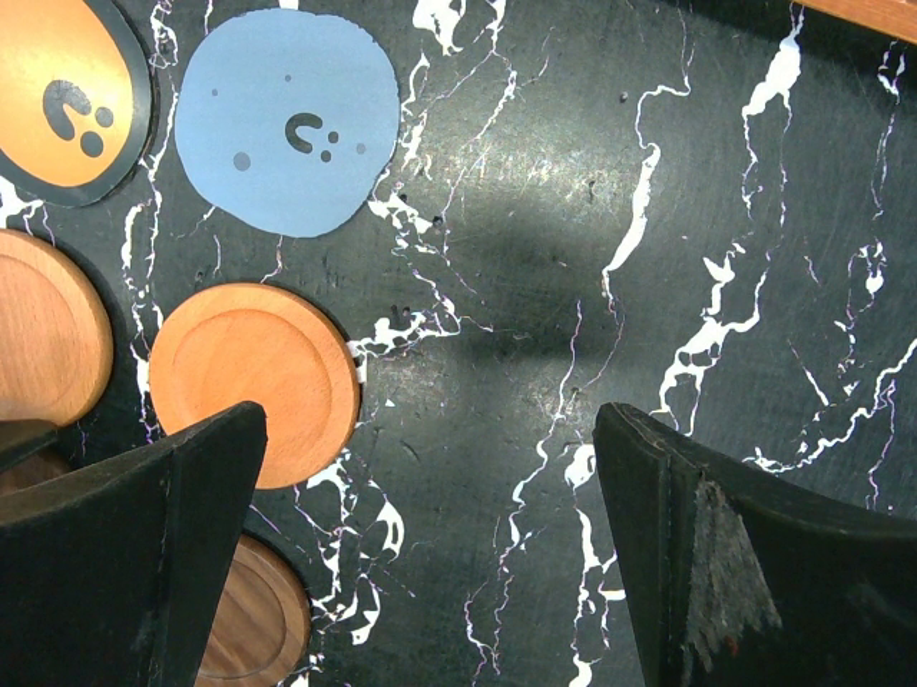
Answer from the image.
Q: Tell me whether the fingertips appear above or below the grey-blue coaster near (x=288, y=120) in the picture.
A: below
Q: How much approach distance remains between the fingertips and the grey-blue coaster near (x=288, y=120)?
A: about 4.8 in
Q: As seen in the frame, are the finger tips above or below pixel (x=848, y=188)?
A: below
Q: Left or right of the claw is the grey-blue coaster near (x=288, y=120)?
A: left
